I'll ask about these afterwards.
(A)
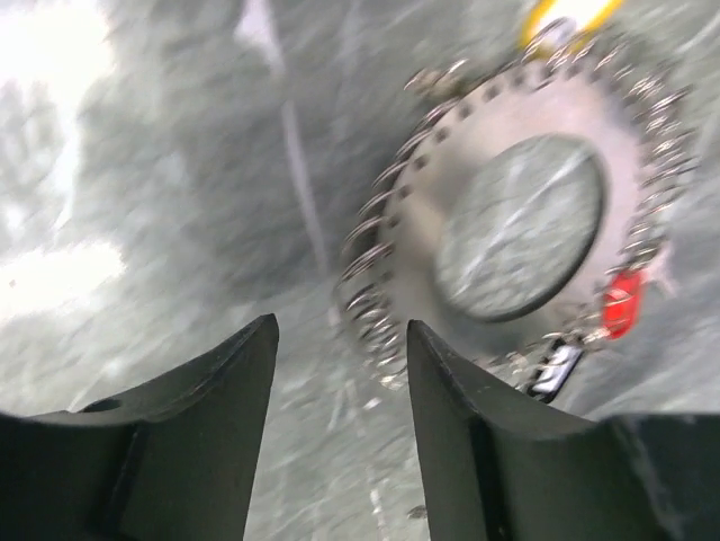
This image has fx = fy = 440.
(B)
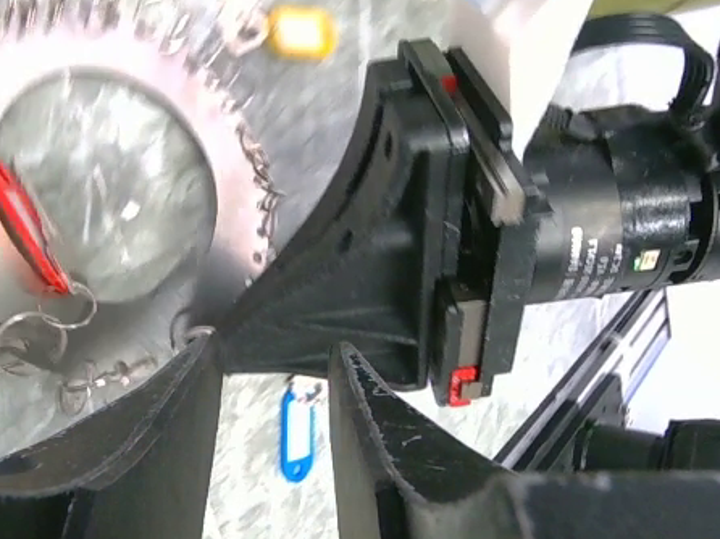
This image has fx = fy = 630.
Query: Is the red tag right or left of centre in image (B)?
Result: Left.
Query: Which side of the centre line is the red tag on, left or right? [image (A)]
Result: Right.
